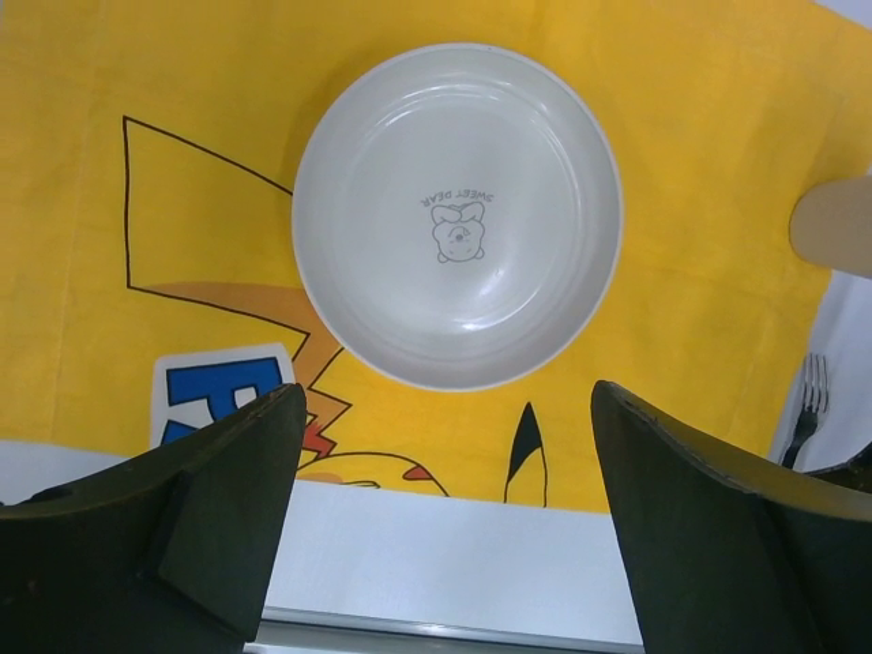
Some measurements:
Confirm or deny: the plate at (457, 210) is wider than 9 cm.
Yep
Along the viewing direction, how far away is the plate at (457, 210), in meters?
About 0.327 m
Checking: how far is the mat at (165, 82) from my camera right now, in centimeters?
About 27.7 cm
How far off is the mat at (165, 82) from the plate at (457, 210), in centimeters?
About 17.2 cm
